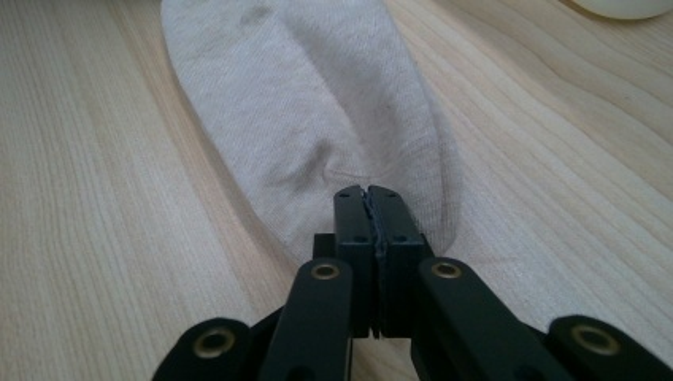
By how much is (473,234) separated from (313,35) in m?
0.089

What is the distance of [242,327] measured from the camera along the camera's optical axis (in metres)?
0.056

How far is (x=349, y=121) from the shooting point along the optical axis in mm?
112

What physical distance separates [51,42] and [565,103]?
0.235 meters

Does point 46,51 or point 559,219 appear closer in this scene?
point 559,219

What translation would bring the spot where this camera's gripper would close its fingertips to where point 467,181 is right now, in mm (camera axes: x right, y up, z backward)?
(38, 10, -9)

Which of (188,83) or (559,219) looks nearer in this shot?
(559,219)

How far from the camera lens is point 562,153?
123mm

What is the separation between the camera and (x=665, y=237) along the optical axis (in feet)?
0.356

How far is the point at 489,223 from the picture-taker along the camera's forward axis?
115 mm

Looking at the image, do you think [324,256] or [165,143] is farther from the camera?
[165,143]

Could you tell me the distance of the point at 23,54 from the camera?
0.167 m

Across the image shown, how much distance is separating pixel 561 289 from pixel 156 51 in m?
0.189

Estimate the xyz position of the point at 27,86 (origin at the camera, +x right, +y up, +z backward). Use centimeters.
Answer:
(-14.2, 4.8, -15.8)

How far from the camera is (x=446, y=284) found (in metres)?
0.061

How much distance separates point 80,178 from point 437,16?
166 millimetres

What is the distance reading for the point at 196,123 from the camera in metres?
0.140

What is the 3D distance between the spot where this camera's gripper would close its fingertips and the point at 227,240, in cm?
4.8

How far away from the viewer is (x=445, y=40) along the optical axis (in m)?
0.150

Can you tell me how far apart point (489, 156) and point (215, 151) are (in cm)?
10.2

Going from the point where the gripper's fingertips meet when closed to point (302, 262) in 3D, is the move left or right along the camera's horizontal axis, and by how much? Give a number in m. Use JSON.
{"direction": "left", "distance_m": 0.019}

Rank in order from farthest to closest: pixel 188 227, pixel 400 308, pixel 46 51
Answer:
pixel 46 51
pixel 188 227
pixel 400 308

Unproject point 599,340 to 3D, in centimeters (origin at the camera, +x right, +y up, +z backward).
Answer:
(4.0, -2.3, -5.2)

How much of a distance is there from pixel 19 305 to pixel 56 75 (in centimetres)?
10.5

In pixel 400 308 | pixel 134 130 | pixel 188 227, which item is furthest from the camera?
pixel 134 130

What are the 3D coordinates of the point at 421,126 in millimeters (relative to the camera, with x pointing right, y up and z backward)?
(24, 18, -98)

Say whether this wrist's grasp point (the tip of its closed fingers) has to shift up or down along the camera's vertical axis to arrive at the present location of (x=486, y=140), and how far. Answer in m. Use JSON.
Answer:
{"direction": "up", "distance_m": 0.025}
